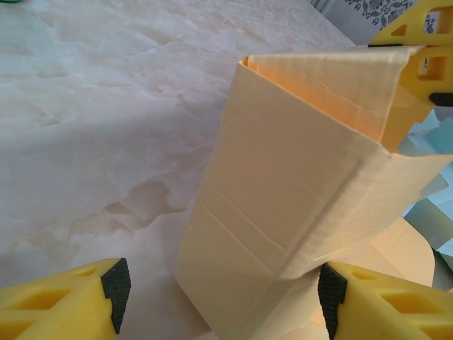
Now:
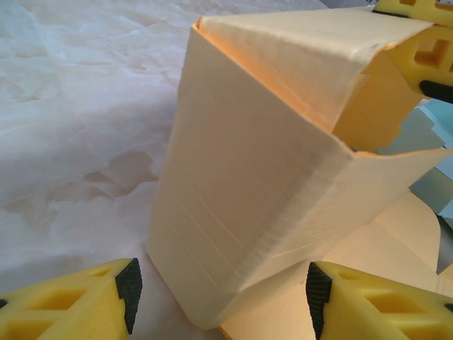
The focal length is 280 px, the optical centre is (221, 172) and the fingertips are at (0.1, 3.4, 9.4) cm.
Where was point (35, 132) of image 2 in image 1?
[57, 159]
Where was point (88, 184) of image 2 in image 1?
[109, 216]
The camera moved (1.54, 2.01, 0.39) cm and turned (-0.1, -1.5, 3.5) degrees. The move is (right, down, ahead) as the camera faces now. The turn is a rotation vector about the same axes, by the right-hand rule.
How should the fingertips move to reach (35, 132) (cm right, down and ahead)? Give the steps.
In image 1: (57, 159)
Lens distortion: small
With the camera's turn undone = (57, 159) rotated by (0.1, 1.5, -3.5) degrees = (66, 168)
Parallax in y = 168 - 132 = 36 px
Pixels from centre = 168 - 172 = -4 px
Depth = (focal length * move down - pixels from centre * move ahead) / parallax = (280 * 2.01 - (-4) * 0.39) / 36 = (562.8 - (-1.56)) / 36 = 564.36 / 36 = 15.7 cm
Right of the camera ~ -10.6 cm
Down from the camera ~ -2.3 cm
Offset = (right, down, depth) - fingertips = (-10.6, -2.3, 15.7) - (0.1, 3.4, 9.4) = (-10.7, -5.7, 6.3) cm
Would the fingertips close on that exact spot? no
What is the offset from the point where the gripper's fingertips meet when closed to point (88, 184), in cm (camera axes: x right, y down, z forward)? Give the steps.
In image 1: (109, 216)
Lens distortion: small
With the camera's turn undone = (109, 216) rotated by (0.1, 1.5, -3.5) degrees = (120, 222)
Parallax in y = 222 - 184 = 38 px
Pixels from centre = 222 - 172 = 50 px
Depth = (focal length * move down - pixels from centre * move ahead) / parallax = (280 * 2.01 - 50 * 0.39) / 38 = (562.8 - 19.5) / 38 = 543.3 / 38 = 14.3 cm
Right of the camera = (x - centre x) * depth / focal length = (88 - 221) * 14.3 / 280 = -6.8 cm
Down from the camera = (y - centre y) * depth / focal length = (184 - 172) * 14.3 / 280 = 0.6 cm
Offset = (right, down, depth) - fingertips = (-6.8, 0.6, 14.3) - (0.1, 3.4, 9.4) = (-6.9, -2.8, 4.9) cm
Would the fingertips close on that exact spot? no
